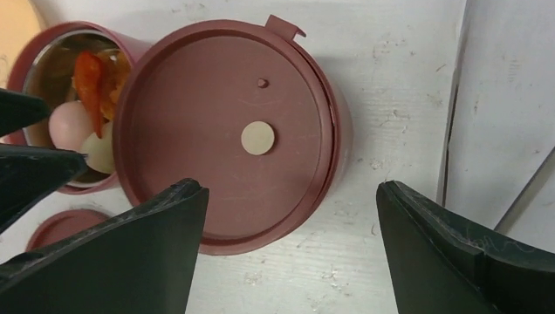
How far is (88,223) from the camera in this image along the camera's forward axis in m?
0.397

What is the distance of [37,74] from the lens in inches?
13.82

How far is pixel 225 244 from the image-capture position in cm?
24.5

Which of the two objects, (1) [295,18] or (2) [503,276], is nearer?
(2) [503,276]

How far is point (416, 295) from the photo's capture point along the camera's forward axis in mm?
104

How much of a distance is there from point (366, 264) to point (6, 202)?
0.249m

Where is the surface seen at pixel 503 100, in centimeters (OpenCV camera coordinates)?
(17.2, -4.3, 27.5)

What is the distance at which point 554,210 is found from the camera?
26.8 cm

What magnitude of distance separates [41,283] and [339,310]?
0.301 meters

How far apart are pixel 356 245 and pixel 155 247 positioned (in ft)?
0.789

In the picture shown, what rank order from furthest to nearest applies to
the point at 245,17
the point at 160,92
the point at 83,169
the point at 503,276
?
the point at 245,17
the point at 160,92
the point at 83,169
the point at 503,276

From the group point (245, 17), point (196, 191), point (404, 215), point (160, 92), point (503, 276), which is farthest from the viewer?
point (245, 17)

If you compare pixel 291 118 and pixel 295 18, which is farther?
pixel 295 18

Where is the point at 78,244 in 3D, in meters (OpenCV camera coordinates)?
(-0.043, 0.019, 0.085)

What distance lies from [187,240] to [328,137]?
0.384 feet

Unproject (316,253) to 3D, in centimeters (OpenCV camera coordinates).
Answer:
(3.4, 8.2, 32.7)

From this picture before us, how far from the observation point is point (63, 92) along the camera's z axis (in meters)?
0.378

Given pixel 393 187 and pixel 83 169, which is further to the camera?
pixel 83 169

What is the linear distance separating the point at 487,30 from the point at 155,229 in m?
0.284

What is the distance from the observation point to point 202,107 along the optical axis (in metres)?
0.254

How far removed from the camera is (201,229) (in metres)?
0.149

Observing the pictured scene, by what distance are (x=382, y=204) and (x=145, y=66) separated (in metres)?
0.183

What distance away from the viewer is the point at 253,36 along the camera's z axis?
231 mm
